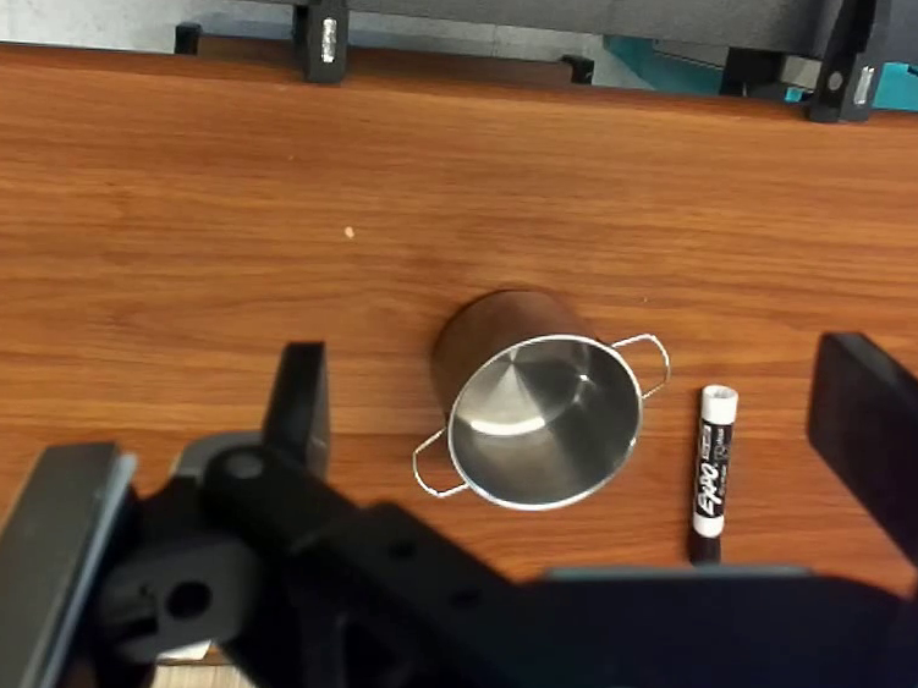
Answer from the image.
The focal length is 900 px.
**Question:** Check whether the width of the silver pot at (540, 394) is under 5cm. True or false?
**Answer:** false

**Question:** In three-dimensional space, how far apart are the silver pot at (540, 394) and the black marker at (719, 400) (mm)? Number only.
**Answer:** 103

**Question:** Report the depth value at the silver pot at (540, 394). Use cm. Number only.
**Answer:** 50.4

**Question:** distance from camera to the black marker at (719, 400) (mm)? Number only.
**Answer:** 512

